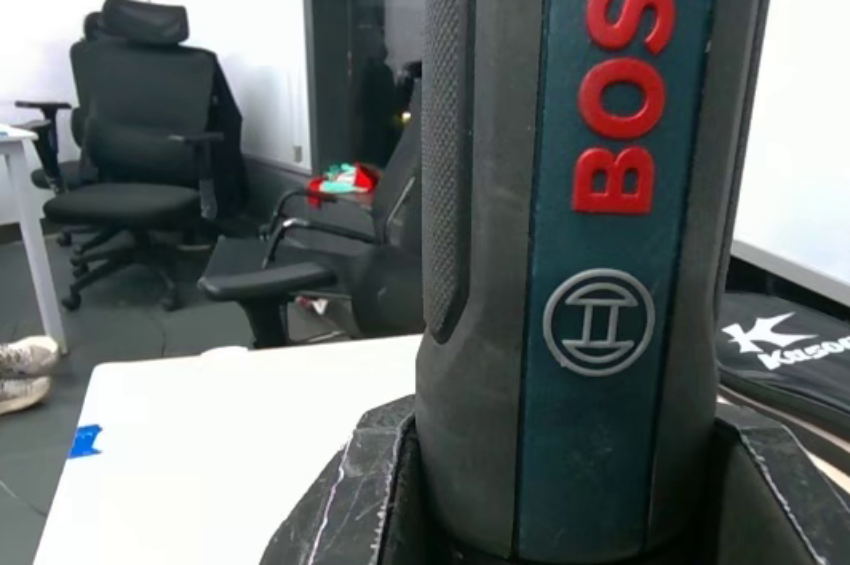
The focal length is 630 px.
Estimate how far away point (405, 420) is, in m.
0.081
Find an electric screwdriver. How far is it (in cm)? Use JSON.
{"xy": [590, 90], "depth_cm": 5.9}
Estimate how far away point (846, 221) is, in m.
0.863
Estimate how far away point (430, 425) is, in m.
0.073
